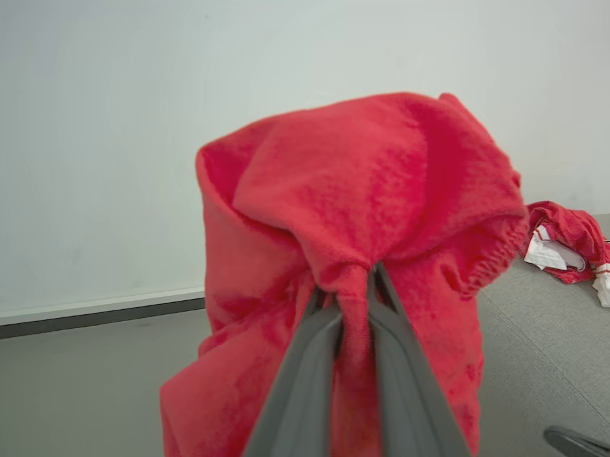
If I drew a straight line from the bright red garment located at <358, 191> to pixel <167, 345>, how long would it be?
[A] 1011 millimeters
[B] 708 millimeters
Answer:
B
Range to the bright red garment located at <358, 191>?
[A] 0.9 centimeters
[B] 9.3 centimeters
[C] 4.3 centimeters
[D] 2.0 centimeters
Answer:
B
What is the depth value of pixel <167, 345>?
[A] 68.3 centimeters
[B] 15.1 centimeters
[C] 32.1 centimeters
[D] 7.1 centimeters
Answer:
A
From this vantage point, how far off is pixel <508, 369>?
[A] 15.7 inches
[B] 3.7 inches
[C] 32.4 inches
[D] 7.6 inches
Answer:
A
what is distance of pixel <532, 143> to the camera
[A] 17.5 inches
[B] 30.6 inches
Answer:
B
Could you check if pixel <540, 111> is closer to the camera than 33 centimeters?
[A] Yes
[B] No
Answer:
B
